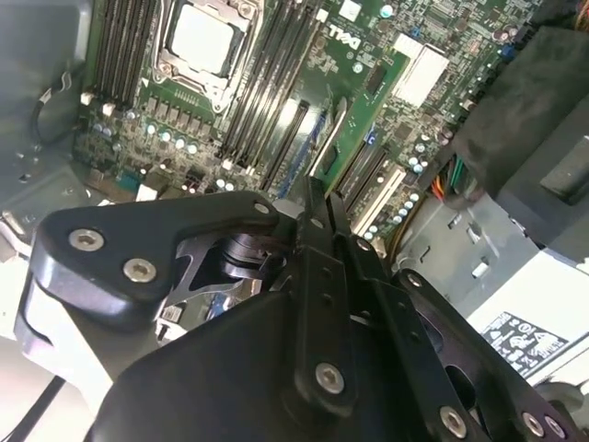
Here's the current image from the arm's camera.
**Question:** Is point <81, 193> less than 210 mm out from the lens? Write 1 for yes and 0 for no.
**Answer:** 0

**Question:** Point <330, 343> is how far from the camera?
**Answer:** About 73 mm

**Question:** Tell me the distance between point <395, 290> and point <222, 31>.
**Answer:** About 260 mm

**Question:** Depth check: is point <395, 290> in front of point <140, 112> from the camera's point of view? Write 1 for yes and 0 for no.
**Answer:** 1

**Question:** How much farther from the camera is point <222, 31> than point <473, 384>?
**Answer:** About 188 mm

